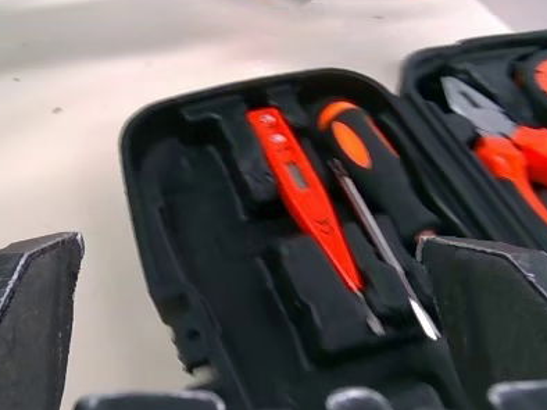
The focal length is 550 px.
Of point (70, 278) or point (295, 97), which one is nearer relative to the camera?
point (70, 278)

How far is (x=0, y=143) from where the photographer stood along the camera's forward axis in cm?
27.2

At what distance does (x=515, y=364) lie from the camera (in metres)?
0.076

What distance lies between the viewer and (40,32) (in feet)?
1.092

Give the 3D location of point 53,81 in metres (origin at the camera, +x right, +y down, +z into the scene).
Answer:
(-0.124, -0.070, 0.306)

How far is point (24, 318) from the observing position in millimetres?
68

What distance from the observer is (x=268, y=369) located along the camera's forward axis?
0.682 ft

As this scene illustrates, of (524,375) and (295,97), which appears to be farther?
(295,97)

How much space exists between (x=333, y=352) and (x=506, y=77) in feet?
0.631

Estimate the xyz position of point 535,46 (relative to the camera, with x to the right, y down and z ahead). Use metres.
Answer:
(0.148, -0.089, 0.335)

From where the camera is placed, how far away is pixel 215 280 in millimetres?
229

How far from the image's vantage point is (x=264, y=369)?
20.8cm

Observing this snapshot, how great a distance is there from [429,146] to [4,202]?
20.0 centimetres

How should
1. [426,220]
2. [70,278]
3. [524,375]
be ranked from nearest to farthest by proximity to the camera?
[524,375]
[70,278]
[426,220]

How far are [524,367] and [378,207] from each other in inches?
7.11

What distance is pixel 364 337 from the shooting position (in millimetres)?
211

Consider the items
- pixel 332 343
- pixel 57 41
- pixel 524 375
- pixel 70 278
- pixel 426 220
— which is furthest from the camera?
pixel 57 41

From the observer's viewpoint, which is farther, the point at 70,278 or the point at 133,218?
the point at 133,218

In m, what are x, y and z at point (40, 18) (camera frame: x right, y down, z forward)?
(-0.146, -0.117, 0.341)

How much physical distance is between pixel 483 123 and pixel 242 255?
0.141 m

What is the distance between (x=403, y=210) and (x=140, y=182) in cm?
11.4

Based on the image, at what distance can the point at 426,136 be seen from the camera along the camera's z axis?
270 millimetres
